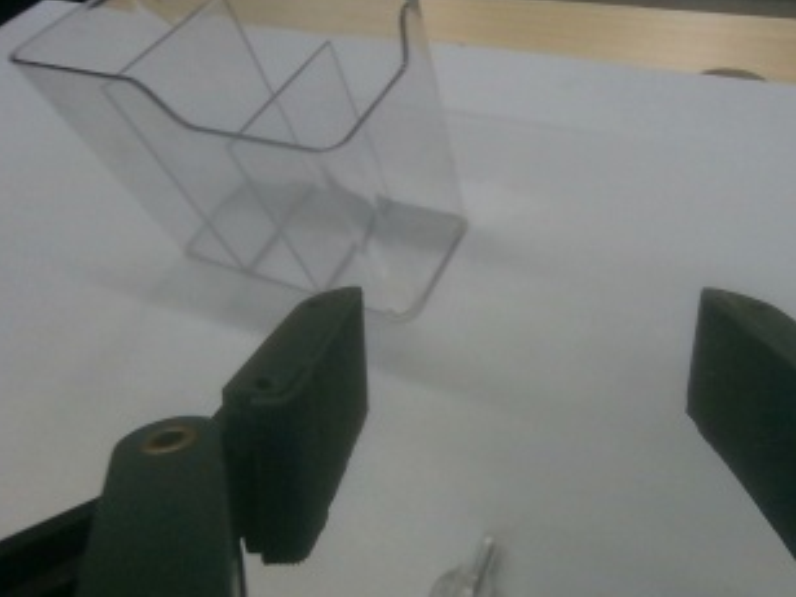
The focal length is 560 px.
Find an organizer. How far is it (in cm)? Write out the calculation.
Position in the image: (244, 89)
Endpoints: (83, 139), (450, 153)
Apparent size = sqrt((450 - 83)^2 + (153 - 139)^2) = 367 px
Physical size: about 13.6 cm
Depth = focal length * physical size / apparent size = 560 * 13.6 / 367 = 20.8 cm
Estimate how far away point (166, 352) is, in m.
0.230
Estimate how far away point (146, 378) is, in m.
0.224
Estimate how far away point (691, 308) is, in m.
0.207
